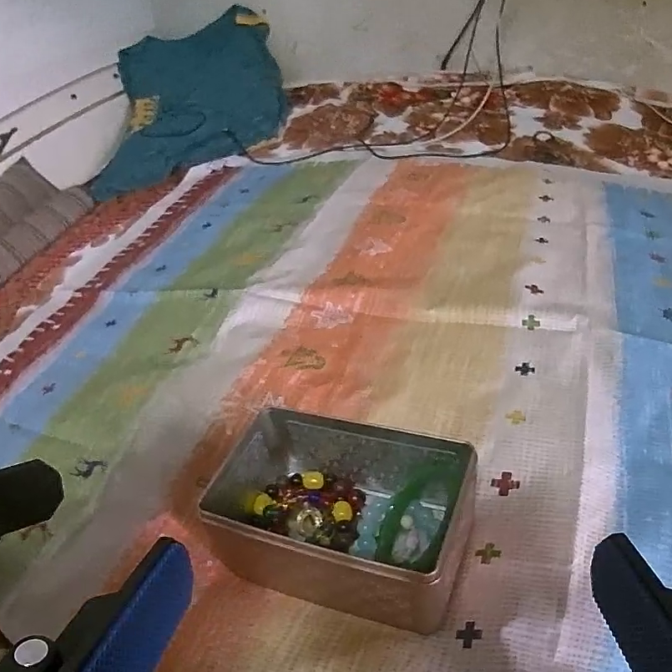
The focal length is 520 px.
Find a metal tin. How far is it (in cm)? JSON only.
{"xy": [283, 442], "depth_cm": 33.9}
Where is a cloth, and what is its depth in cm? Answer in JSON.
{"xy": [204, 96], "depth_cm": 91.2}
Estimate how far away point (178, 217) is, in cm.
71.2
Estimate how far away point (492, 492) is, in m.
0.34
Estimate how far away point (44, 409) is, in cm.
42.7
